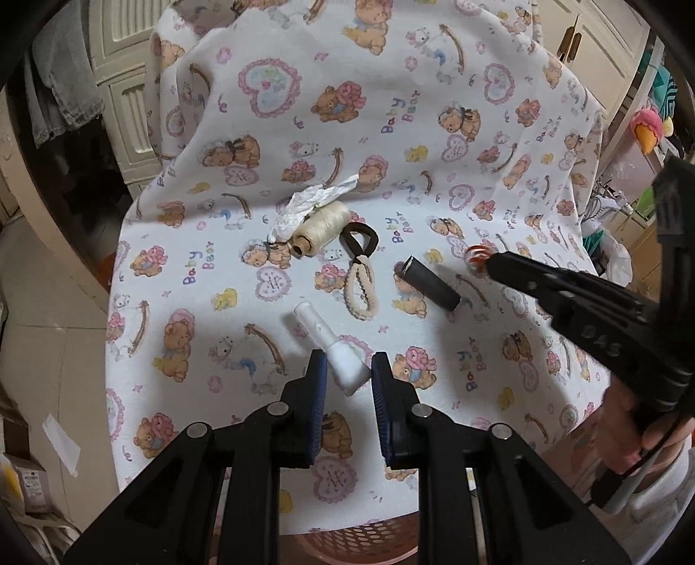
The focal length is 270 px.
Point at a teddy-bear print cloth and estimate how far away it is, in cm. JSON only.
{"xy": [391, 130], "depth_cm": 16.3}
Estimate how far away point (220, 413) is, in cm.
12.8
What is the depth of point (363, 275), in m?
0.191
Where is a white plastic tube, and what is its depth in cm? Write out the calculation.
Location: (329, 347)
Opposite edges: (294, 307), (361, 386)
Span in the image = sqrt((361 - 294)^2 + (386 - 307)^2) = 104 px
Physical span ≈ 5.4 cm
Distance from the camera = focal length * physical span / span in the image = 270 * 5.4 / 104 = 14.0 cm
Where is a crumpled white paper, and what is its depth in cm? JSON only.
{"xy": [303, 204], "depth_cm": 18.4}
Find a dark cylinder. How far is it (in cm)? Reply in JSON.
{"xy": [429, 283], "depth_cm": 19.0}
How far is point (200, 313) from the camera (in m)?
0.158
